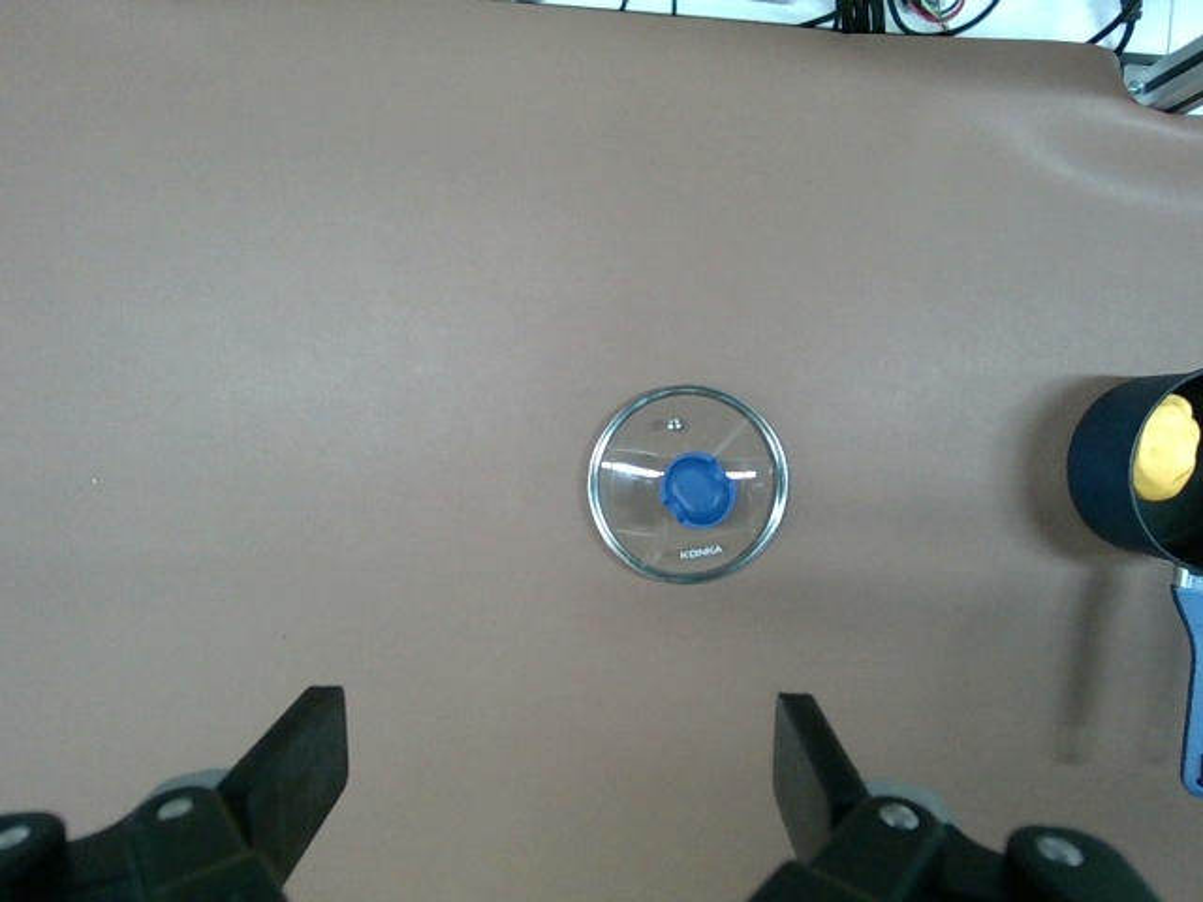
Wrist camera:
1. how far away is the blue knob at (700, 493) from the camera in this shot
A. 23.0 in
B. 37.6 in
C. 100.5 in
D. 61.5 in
A. 23.0 in
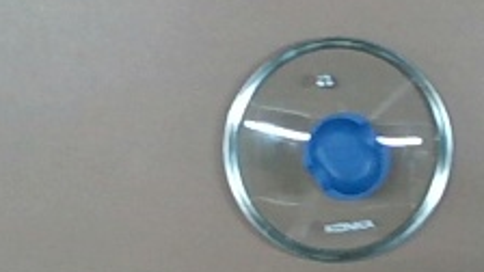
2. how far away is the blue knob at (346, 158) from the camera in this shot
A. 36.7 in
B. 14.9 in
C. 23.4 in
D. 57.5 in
C. 23.4 in
